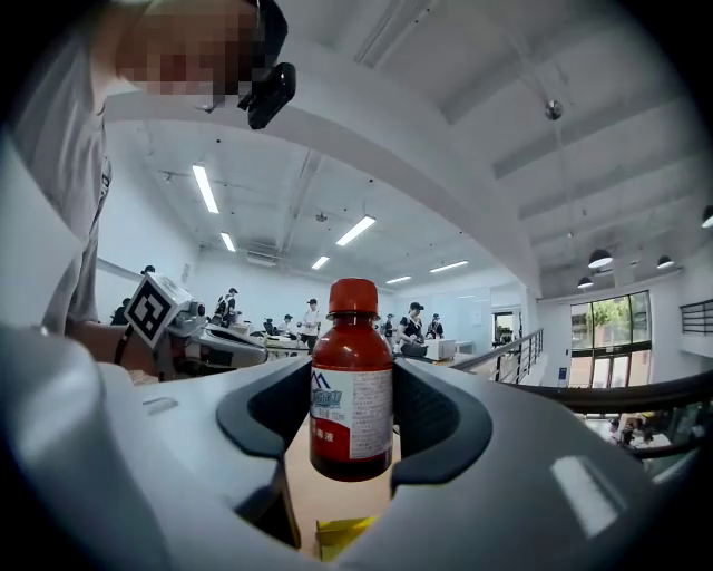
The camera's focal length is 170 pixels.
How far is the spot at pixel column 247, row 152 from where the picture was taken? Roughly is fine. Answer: 2.0 m
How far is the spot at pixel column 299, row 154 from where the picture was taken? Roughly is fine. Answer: 2.2 m
